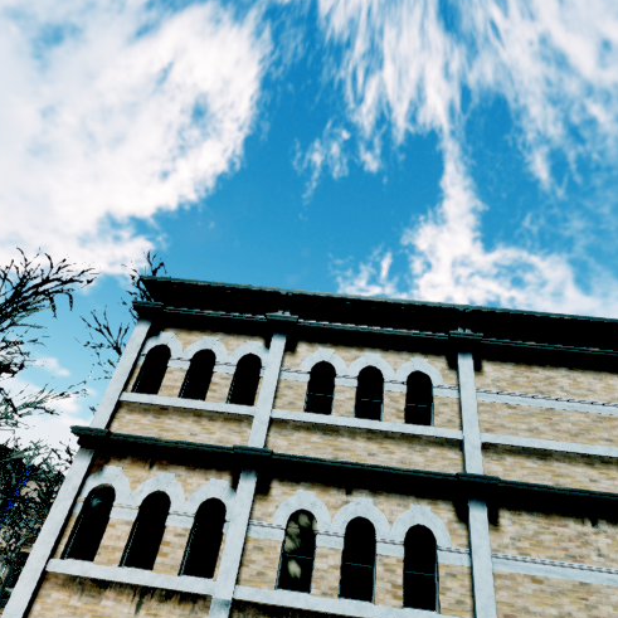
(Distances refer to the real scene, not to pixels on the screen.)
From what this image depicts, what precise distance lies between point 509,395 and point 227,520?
5696 mm

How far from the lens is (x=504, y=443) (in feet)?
23.7

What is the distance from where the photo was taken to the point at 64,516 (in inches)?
273

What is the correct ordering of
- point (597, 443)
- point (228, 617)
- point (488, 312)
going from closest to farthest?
point (228, 617), point (597, 443), point (488, 312)

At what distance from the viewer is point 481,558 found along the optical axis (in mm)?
6212

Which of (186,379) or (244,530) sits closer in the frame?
(244,530)

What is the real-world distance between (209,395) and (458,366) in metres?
5.05

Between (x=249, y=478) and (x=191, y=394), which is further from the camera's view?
(x=191, y=394)

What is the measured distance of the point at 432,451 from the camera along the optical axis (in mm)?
7308

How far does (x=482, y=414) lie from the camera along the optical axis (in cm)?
763

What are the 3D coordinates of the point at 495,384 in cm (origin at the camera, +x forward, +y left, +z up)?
(795, -377, -156)

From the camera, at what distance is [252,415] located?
7858 mm

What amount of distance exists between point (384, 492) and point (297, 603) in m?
2.10

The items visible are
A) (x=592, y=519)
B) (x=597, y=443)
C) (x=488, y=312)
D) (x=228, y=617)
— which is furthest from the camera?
(x=488, y=312)

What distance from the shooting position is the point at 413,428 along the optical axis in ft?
24.5

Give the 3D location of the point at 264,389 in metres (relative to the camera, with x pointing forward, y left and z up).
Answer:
(8.00, 0.85, -1.62)

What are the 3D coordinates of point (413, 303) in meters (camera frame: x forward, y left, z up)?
(8.67, -2.29, 0.07)

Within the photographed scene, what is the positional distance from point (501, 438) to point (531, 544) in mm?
1676

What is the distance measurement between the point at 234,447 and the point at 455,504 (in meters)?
3.92

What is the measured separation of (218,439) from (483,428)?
16.4 ft

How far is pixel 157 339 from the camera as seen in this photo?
352 inches

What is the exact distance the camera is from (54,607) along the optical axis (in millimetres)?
6378
